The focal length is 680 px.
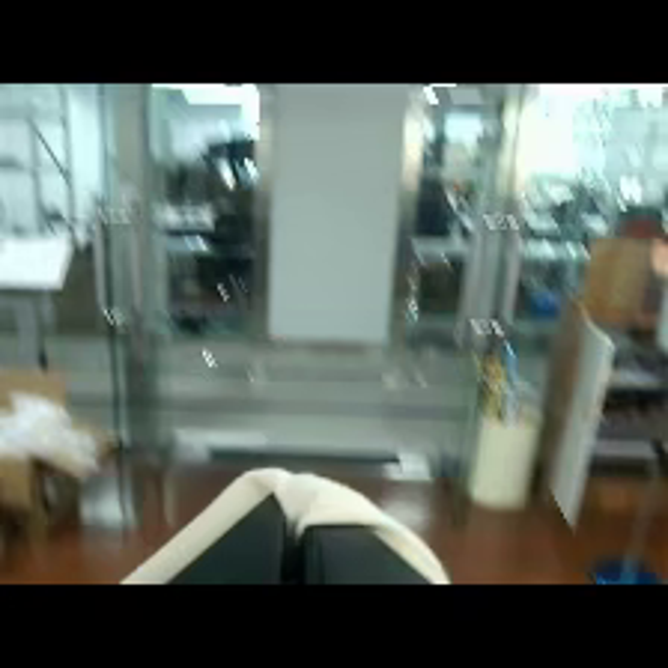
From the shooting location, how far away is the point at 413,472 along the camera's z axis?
2991mm

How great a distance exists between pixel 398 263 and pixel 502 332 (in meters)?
0.663

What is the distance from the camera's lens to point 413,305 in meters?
3.352

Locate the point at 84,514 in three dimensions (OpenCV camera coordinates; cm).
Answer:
(-78.4, 54.7, 261.4)

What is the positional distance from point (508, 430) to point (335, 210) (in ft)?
4.318

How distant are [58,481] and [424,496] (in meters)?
1.452

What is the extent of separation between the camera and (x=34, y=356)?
128.44 inches

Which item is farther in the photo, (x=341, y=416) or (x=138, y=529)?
(x=341, y=416)

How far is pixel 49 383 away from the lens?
2.828 metres

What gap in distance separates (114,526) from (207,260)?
173.4 cm

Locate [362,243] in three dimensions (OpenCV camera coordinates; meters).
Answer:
(0.348, -0.620, 3.296)

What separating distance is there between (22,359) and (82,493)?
0.893 meters

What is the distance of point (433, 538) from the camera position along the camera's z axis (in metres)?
2.546

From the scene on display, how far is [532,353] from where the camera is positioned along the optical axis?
2.978 m

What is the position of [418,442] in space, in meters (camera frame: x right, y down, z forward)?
(0.609, 0.338, 3.230)

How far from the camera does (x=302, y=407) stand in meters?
3.497

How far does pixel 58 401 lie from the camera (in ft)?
8.802

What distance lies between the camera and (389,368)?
347.6cm

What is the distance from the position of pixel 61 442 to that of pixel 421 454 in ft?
5.211
